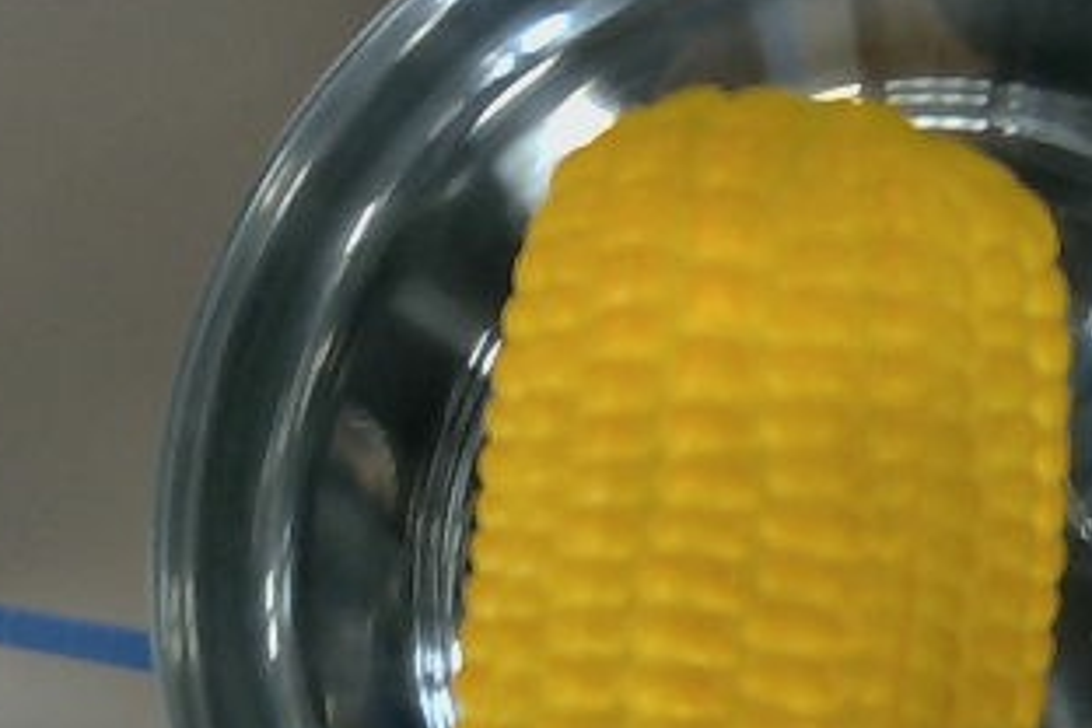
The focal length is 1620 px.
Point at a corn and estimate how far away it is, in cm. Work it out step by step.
Location: (778, 456)
Endpoints: (464, 659), (1038, 720)
Span in the image = sqrt((1038 - 464)**2 + (720 - 659)**2) = 577 px
Actual span ~ 5.0 cm
Depth = focal length * actual span / span in the image = 1620 * 5.0 / 577 = 14.0 cm
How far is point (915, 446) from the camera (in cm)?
13.9
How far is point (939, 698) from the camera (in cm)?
13.6
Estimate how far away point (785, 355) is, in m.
0.140
